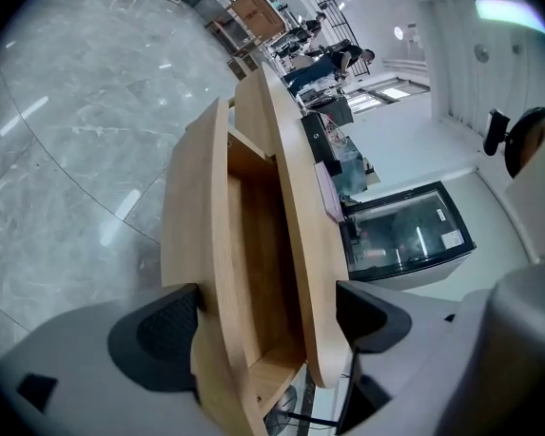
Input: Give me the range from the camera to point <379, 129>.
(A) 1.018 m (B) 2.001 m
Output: (B) 2.001 m
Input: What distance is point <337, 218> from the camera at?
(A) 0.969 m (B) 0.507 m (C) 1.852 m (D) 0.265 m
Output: (B) 0.507 m
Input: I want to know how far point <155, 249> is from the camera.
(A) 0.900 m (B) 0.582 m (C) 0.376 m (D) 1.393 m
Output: (C) 0.376 m
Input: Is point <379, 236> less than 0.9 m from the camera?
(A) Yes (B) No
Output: (A) Yes
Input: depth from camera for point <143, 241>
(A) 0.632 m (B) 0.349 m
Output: (B) 0.349 m
